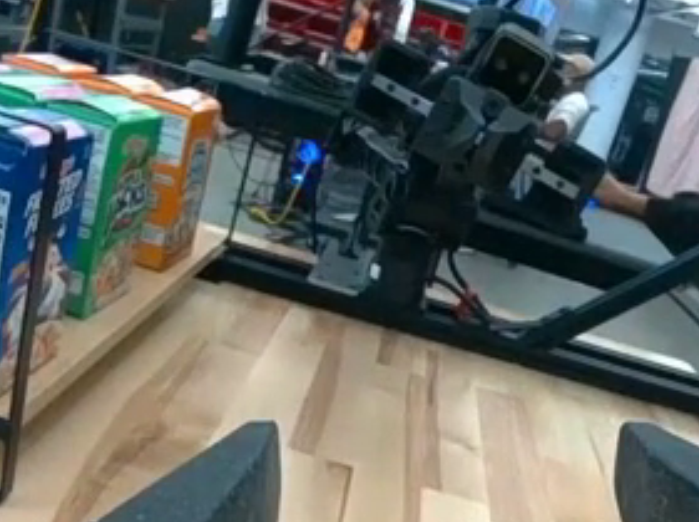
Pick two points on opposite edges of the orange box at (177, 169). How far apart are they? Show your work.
Physical size: about 12.8 cm
Endpoints: (176, 262), (179, 91)
Size in pixels = sqrt((179 - 176)^2 + (262 - 91)^2) = 171 px
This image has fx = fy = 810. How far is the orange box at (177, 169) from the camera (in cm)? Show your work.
Depth = focal length * physical size / size in pixels = 810 * 12.8 / 171 = 60.6 cm
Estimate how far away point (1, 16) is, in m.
4.185
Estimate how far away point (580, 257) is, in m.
1.178
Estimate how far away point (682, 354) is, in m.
0.897
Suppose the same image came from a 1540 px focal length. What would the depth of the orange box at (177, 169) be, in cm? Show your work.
Depth = focal length * physical size / size in pixels = 1540 * 12.8 / 171 = 115.3 cm
